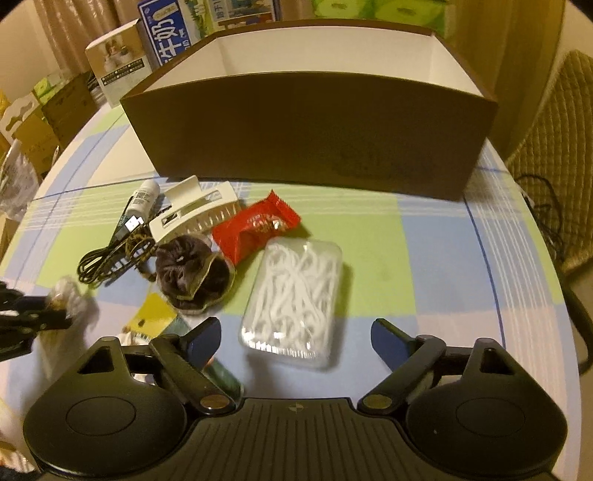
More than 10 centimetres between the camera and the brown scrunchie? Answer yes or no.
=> yes
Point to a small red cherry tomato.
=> not in frame
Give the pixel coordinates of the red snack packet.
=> [256, 225]
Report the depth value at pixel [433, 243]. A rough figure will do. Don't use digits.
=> twenty-two centimetres
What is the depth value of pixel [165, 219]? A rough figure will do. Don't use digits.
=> twenty-four centimetres
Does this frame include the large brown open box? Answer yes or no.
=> yes
